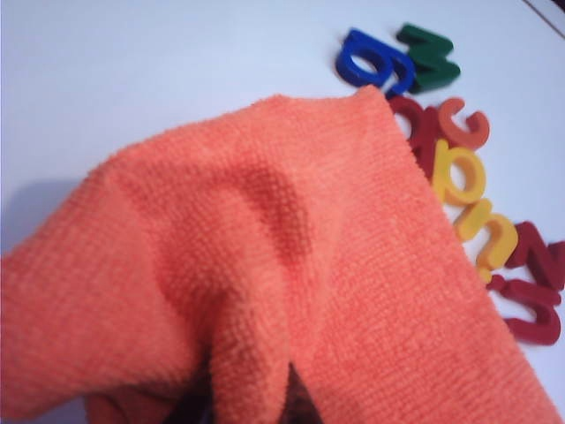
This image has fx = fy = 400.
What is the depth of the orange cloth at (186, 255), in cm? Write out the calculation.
Real span ~ 12.3 cm
Edges: (7, 255), (464, 255)
Span in the image = 464 - 7 = 457 px
Depth = focal length * real span / span in the image = 400 * 12.3 / 457 = 10.8 cm
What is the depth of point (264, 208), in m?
0.099
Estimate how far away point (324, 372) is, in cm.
10.5
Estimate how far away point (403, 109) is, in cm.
16.5
